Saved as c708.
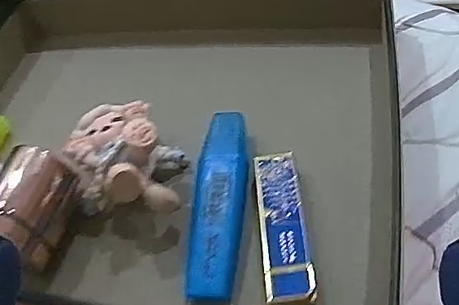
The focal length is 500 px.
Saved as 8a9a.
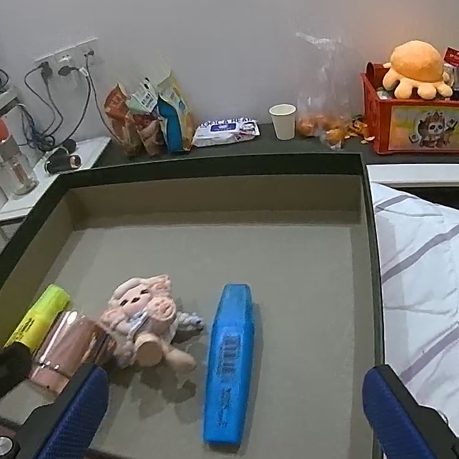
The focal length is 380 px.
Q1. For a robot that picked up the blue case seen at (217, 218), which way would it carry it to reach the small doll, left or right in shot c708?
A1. Left

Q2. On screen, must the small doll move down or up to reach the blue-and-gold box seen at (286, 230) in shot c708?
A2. Down

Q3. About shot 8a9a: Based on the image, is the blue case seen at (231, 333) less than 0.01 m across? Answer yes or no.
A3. No

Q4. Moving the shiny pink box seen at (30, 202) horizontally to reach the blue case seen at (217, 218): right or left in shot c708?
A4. Right

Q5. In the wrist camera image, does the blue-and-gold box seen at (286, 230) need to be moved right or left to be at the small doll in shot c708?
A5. Left

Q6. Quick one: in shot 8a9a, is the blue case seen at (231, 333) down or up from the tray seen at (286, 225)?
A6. Down

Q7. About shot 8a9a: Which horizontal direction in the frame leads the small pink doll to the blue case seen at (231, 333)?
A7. Right

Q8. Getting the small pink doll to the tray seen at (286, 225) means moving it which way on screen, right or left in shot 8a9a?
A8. Right

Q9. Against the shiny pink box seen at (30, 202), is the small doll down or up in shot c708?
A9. Up

